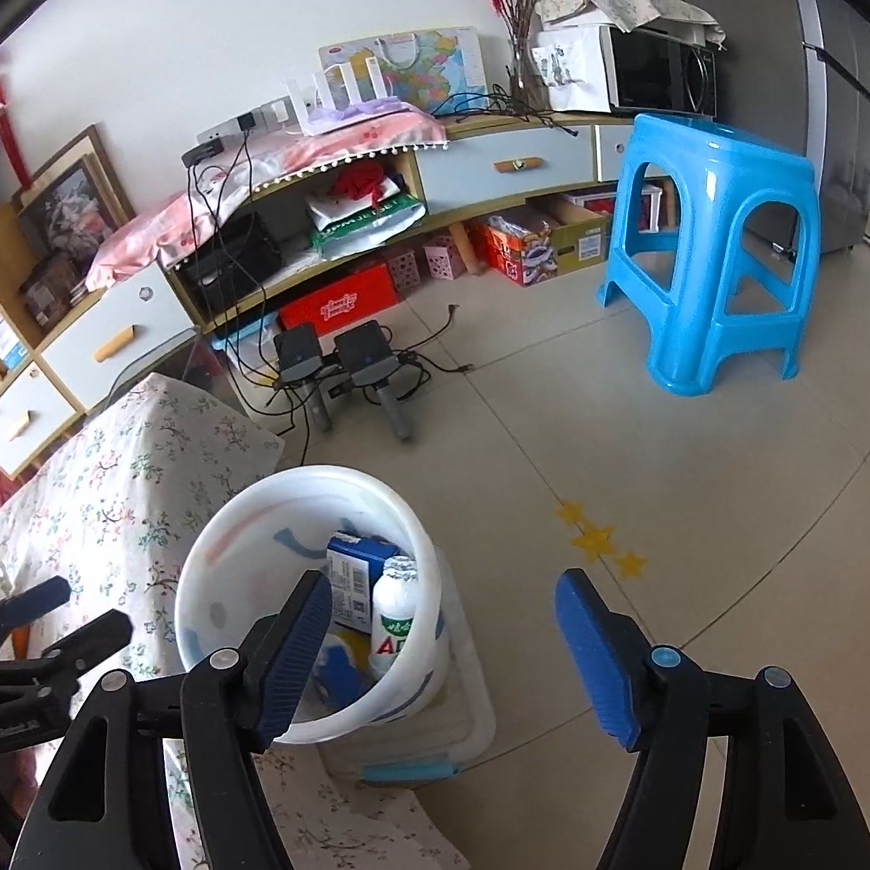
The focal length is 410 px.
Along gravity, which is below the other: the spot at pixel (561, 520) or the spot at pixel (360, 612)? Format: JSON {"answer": "spot at pixel (561, 520)"}
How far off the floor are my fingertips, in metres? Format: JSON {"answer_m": 0.396}
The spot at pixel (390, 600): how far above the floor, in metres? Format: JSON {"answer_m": 0.249}
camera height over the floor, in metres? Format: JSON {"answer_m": 0.521}
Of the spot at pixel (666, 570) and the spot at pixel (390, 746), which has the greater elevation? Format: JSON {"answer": "spot at pixel (390, 746)"}
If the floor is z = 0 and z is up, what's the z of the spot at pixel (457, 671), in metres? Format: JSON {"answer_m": 0.127}
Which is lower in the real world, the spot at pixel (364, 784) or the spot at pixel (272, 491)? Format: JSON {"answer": "spot at pixel (364, 784)"}
